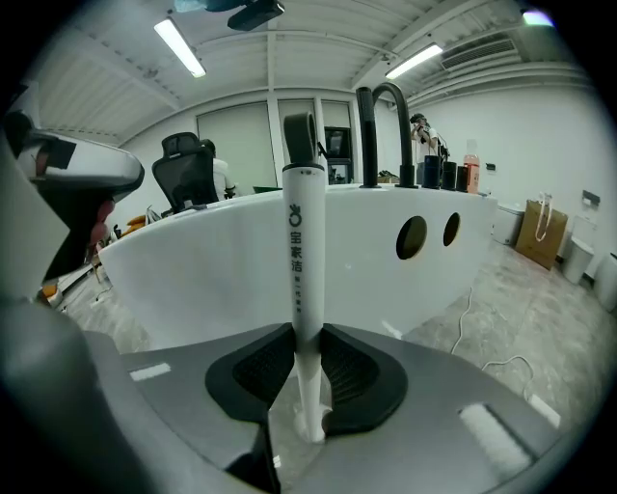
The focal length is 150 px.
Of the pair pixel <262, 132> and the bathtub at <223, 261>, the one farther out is pixel <262, 132>.
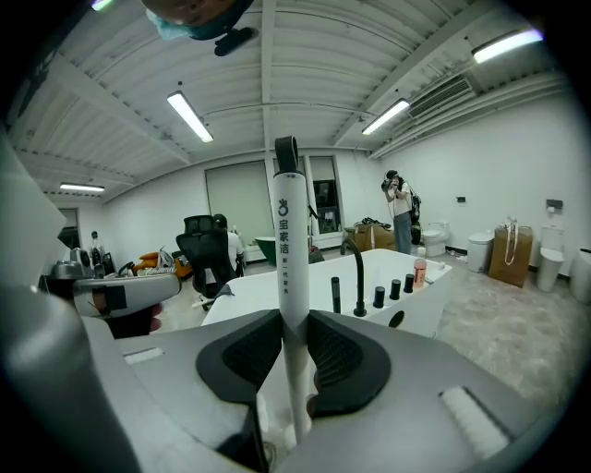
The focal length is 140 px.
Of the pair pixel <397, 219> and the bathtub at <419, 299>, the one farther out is pixel <397, 219>.
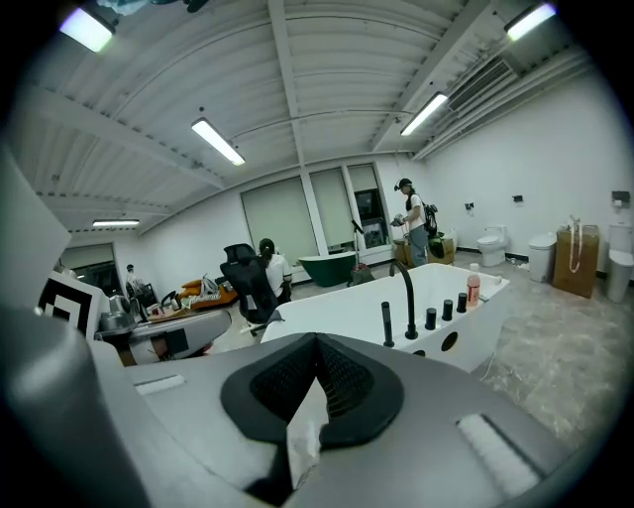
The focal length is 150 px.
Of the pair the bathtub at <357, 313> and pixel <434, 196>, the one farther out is pixel <434, 196>.
